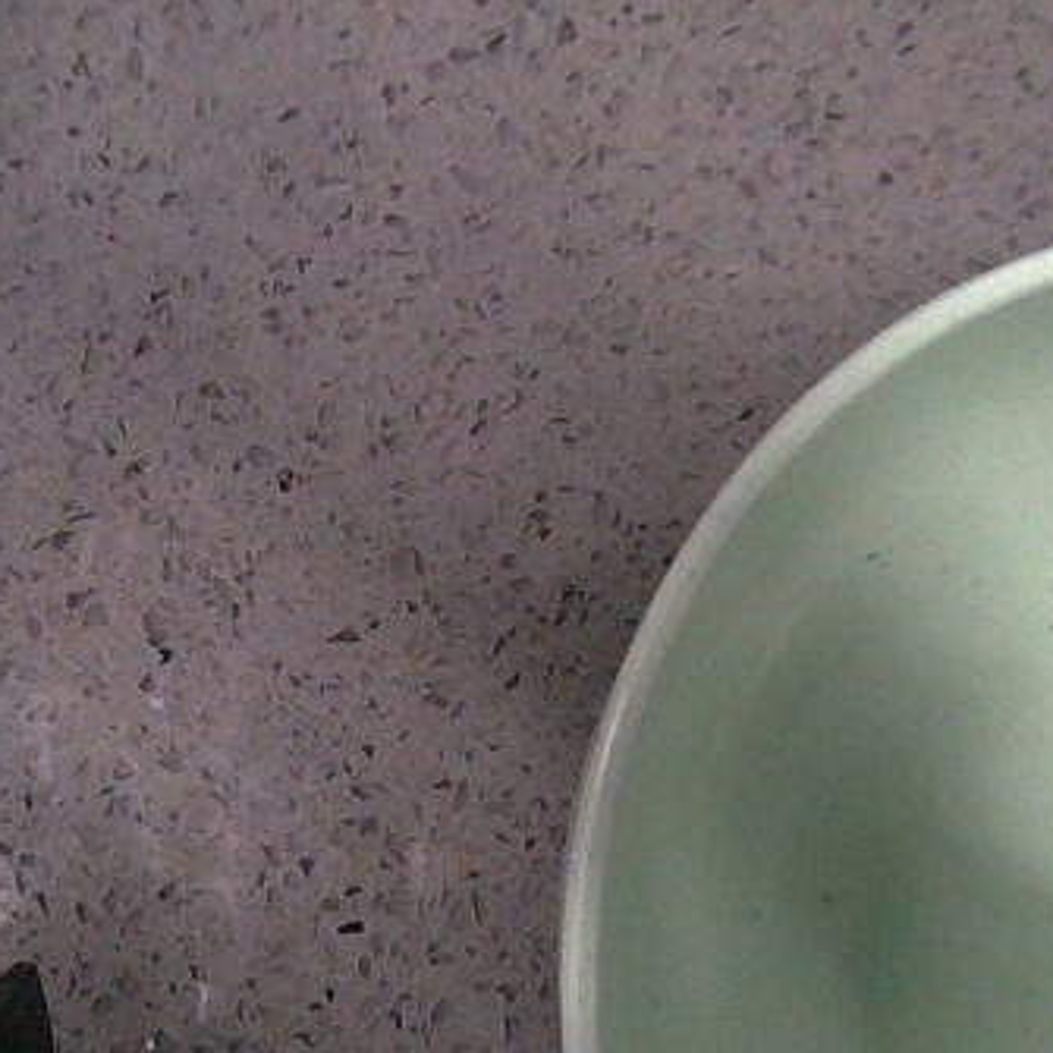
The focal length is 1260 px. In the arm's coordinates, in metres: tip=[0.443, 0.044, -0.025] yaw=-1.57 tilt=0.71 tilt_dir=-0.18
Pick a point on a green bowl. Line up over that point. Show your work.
Green bowl: at (1010, 859)
Spot straight below the gripper: (540, 996)
Error right in the image ≈ 0.069 m
Error up in the image ≈ 0.014 m
Image right, in the arm's axes = (cos(yaw), sin(yaw)) = (cos(-1.57), sin(-1.57)) = (0.001, -1.000)
Image up, in the arm's axes = (-sin(yaw), cos(yaw)) = (1.000, 0.001)
Move = error right × image right + error up × image up = 0.069 × (0.001, -1.000) + 0.014 × (1.000, 0.001) = (0.014, -0.069) m
Target = tip + move = (0.443, 0.044) + (0.014, -0.069) = (0.457, -0.025) m
Length of the move = √(0.014² + (-0.069)²) = 0.070 m
Lined up before the move (within 0.02 m)? 0.070 ≥ 0.02, so no
